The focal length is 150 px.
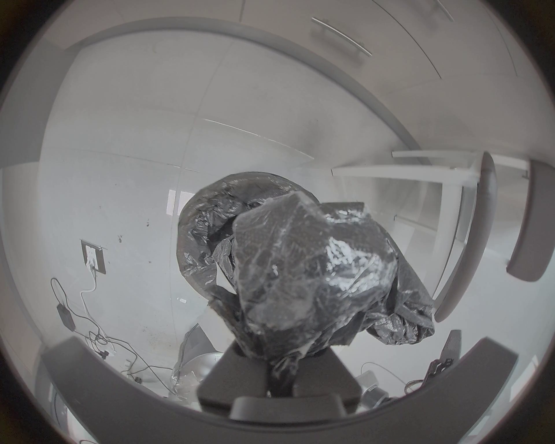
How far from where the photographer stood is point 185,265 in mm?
191

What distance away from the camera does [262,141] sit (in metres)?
0.397

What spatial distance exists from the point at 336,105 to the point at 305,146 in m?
0.208

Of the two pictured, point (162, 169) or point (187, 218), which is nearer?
point (187, 218)

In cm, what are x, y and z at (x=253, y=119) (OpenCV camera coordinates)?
(-6.8, -29.3, 37.0)

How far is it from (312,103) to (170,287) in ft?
2.597

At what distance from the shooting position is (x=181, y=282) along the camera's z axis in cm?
44.8

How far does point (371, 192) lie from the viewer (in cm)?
56.8

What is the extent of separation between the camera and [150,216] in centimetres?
36.2

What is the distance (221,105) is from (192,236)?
14.87 inches

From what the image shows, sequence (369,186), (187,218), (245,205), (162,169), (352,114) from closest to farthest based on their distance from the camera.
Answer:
(187,218), (245,205), (162,169), (352,114), (369,186)

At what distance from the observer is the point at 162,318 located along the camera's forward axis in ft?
1.512

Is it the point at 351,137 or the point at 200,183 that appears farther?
the point at 351,137

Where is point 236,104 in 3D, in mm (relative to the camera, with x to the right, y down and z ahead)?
(-113, -331, 345)

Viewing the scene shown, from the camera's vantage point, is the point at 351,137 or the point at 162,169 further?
the point at 351,137

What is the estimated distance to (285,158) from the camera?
0.430 meters

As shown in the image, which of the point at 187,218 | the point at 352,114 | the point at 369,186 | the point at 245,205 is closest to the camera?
the point at 187,218

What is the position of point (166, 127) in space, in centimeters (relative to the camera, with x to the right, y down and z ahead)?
(-30.3, -26.0, 30.9)

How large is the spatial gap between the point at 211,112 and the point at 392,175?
0.484m

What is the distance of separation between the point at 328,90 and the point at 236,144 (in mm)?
376

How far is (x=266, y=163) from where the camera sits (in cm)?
42.0

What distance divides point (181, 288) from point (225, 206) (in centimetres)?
45.8

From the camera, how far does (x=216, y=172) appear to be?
38.9 centimetres
